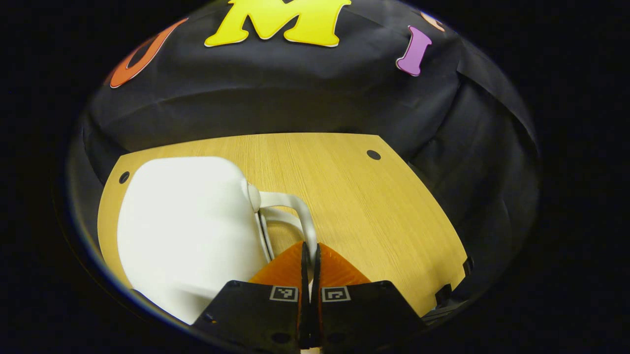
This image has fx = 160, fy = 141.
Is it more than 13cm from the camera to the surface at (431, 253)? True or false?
true
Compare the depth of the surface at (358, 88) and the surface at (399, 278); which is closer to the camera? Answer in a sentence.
The surface at (399, 278) is the nearer one.
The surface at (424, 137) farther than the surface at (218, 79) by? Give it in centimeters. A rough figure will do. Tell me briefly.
Around 37cm, I think.
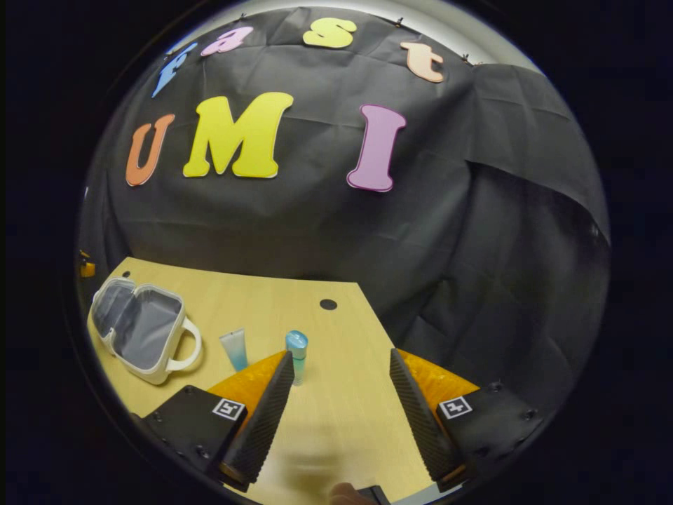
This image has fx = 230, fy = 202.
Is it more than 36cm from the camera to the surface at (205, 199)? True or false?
true
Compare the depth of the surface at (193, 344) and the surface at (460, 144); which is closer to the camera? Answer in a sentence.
The surface at (193, 344) is the nearer one.
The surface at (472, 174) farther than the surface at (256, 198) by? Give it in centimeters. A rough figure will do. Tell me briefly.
Around 11cm, I think.
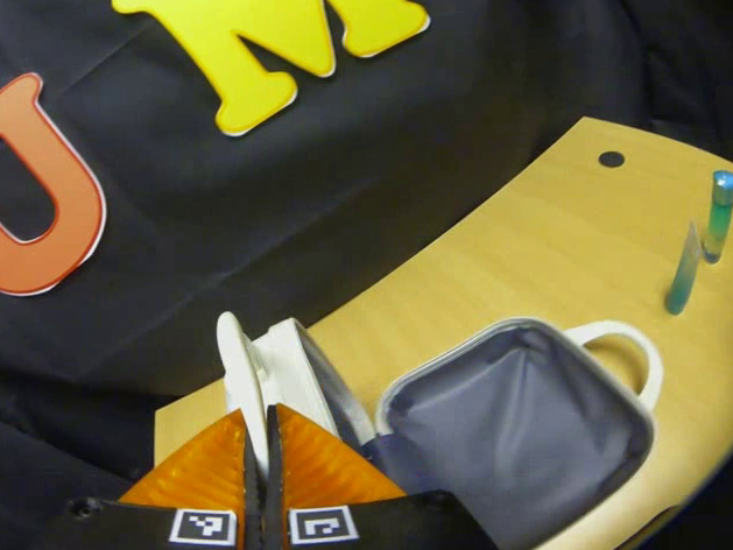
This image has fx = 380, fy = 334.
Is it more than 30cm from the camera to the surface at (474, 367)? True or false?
true
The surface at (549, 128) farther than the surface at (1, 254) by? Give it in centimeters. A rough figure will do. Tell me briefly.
Around 28cm, I think.
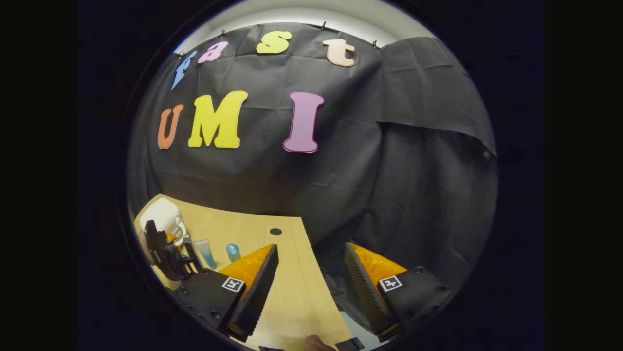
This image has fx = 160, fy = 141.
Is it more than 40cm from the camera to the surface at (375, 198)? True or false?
true
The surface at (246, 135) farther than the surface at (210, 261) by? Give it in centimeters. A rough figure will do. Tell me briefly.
Around 31cm, I think.
